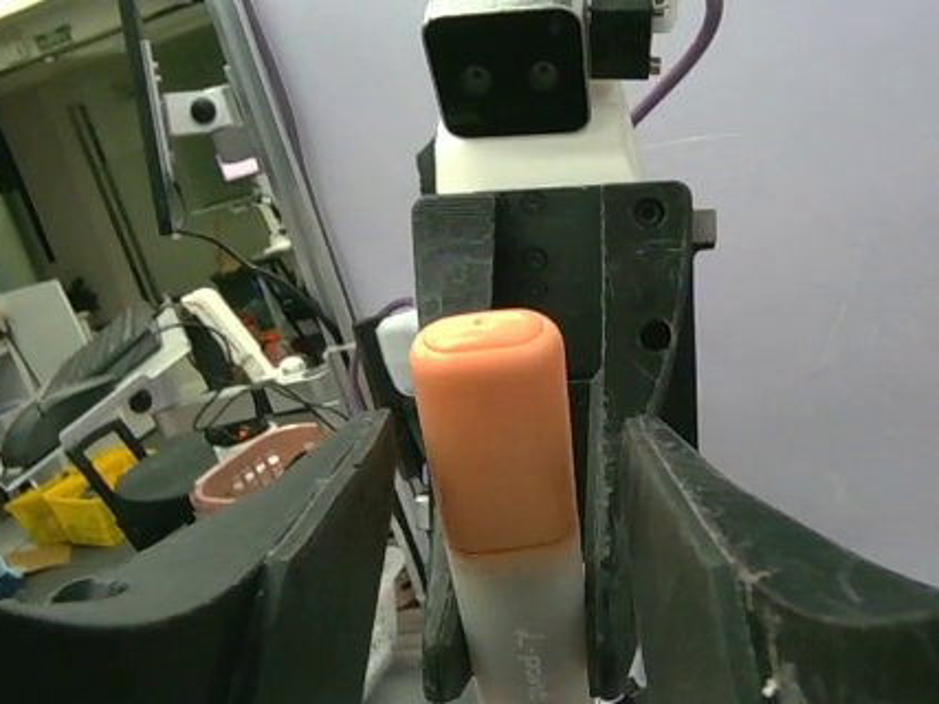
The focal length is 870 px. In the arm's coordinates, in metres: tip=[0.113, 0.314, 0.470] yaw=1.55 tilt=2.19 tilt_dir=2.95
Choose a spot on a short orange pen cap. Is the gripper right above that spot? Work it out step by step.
Short orange pen cap: at (489, 370)
Spot straight below the gripper: (552, 607)
Offset right in the image ≈ 0.001 m
Offset up in the image ≈ -0.015 m, after correcting for the viewing angle (in raw pixels, the point is above the landing spot)
Image right, in the arm's axes = (cos(yaw), sin(yaw)) = (cos(1.55), sin(1.55)) = (0.021, 1.000)
Image up, in the arm's axes = (-sin(yaw), cos(yaw)) = (-1.000, 0.021)
Move = offset right × image right + offset up × image up = 0.001 × (0.021, 1.000) + (-0.015) × (-1.000, 0.021) = (0.015, 0.001) m
New position = tip + move = (0.113, 0.314) + (0.015, 0.001) = (0.128, 0.315) m
Distance to move = √(0.015² + 0.001²) = 0.015 m
Lined up (within 0.02 m)? 0.015 < 0.02, so yes
